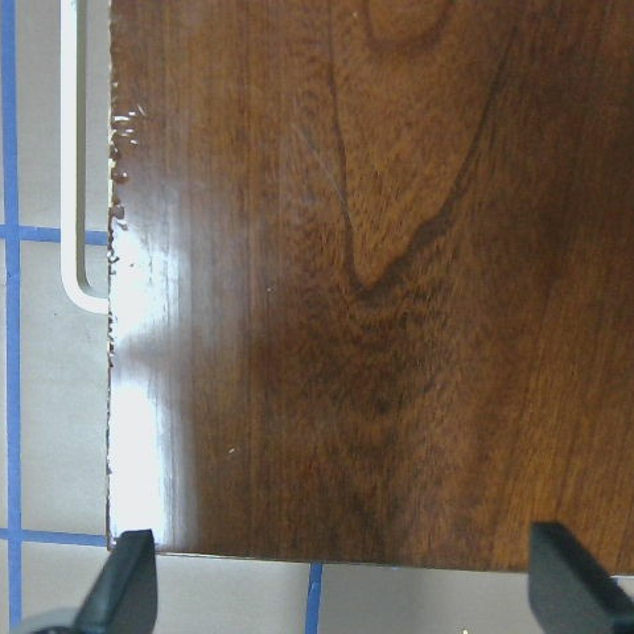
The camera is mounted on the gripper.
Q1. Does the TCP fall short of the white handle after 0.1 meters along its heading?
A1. yes

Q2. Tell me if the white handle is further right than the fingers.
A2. no

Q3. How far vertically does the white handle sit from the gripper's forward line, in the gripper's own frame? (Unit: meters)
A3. up 0.052 meters

